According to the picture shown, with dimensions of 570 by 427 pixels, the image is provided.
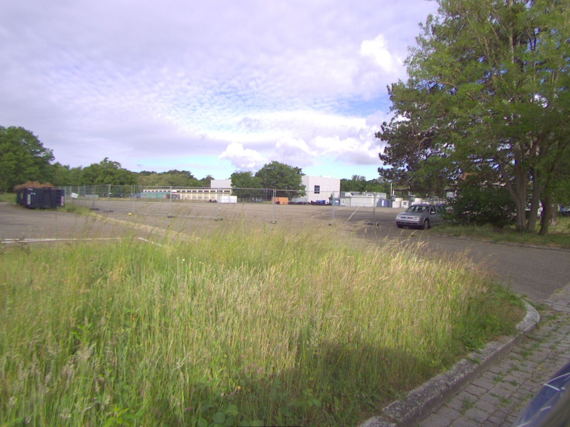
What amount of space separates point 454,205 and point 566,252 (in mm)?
7385

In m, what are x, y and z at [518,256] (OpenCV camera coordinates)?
(6.90, 1.21, 10.78)

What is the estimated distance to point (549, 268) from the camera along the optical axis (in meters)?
9.06

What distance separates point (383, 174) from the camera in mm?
25364

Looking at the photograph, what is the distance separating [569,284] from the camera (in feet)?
24.1

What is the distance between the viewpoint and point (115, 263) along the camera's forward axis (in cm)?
440

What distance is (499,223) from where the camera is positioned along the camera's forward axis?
18.2 meters

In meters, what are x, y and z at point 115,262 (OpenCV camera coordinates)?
(-2.12, 0.59, 4.36)

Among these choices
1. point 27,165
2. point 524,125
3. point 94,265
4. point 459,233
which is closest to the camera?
point 94,265

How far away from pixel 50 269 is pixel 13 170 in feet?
236

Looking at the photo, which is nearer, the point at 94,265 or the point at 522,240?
the point at 94,265

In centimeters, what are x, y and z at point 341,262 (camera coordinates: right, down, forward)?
(103, 86, 648)

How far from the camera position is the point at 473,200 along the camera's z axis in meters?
20.0

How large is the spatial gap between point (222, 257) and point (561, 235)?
18.0 meters

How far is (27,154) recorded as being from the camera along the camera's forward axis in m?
77.5

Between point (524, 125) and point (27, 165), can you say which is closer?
point (524, 125)

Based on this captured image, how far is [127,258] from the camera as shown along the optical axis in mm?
5036

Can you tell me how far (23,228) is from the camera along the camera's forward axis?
39.5ft

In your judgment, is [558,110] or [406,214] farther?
[406,214]

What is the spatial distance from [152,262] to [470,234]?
15.4 meters

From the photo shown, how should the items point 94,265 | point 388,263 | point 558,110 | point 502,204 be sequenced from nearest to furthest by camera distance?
point 94,265 < point 388,263 < point 558,110 < point 502,204

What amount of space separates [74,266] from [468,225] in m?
18.3

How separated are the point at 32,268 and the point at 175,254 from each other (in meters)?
1.97
